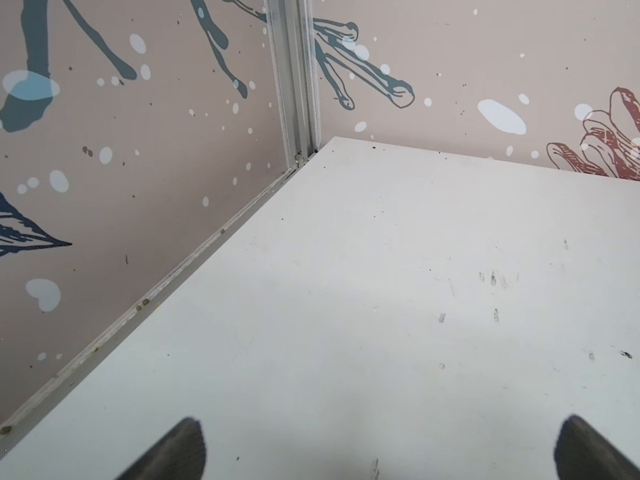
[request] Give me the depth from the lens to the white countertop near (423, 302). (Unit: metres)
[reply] Its depth is about 0.267 m.
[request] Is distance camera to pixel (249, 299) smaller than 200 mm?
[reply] no
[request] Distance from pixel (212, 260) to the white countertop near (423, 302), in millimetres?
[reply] About 181 mm.
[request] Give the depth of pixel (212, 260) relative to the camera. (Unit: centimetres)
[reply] Maybe 33.2 cm.
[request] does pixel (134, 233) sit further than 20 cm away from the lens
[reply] yes
